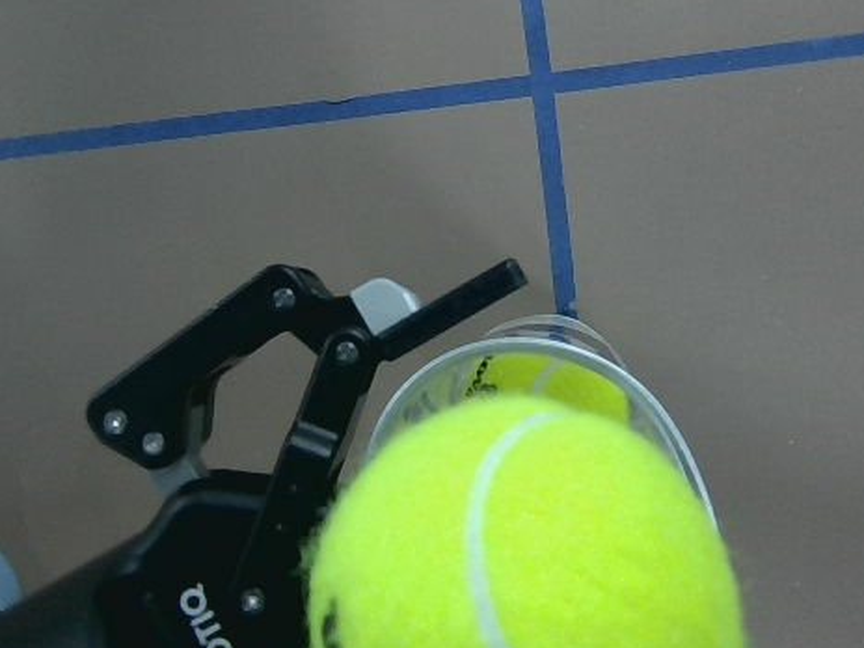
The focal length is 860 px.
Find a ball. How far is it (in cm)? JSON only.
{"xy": [522, 535], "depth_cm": 12.8}
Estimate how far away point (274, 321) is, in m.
0.198
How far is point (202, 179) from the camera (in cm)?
41.0
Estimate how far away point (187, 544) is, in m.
0.189
